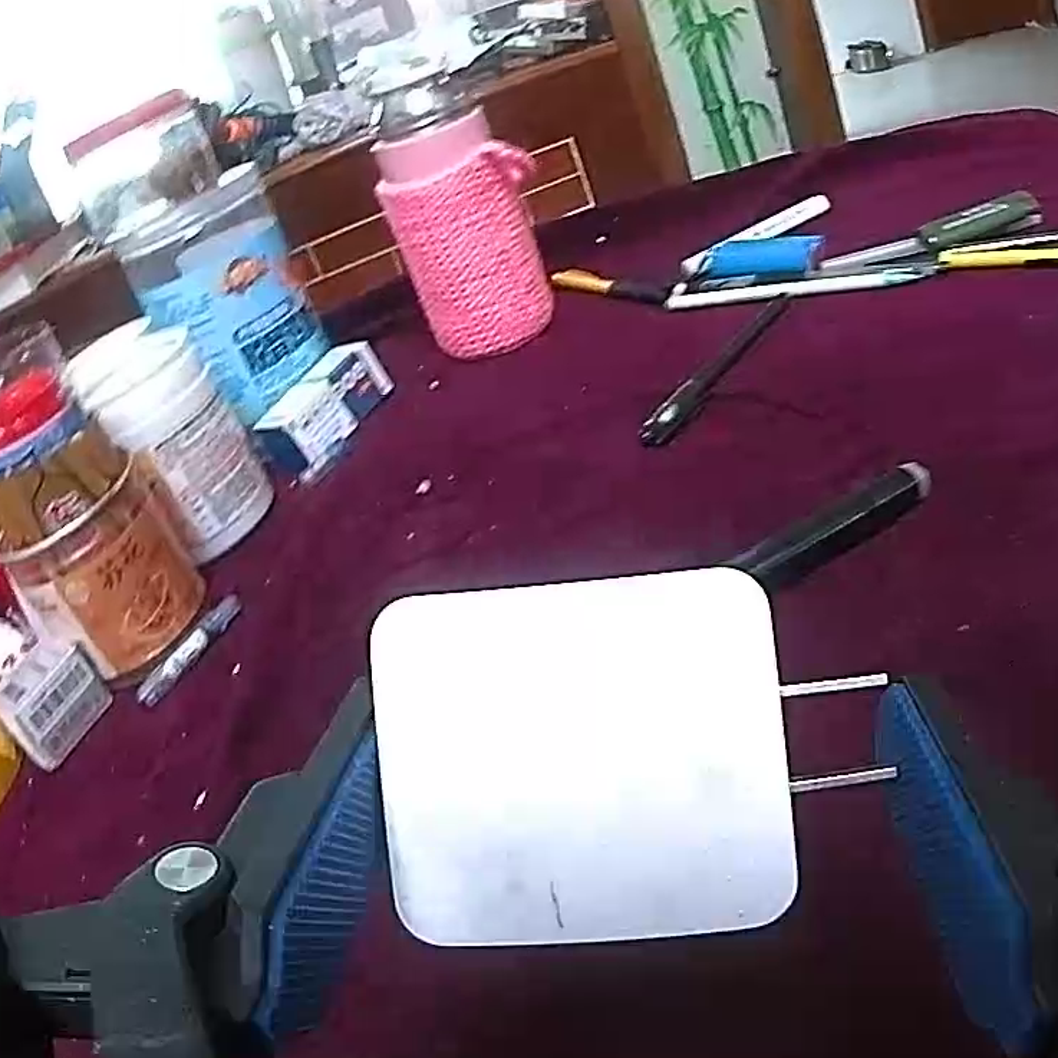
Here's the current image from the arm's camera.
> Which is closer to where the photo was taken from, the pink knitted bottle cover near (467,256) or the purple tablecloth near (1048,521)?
The purple tablecloth
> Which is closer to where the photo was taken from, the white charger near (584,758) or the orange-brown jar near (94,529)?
The white charger
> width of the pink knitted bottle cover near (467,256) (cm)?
Approx. 7.6 cm
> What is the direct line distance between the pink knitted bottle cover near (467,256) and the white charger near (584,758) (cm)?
Approx. 43.3 cm
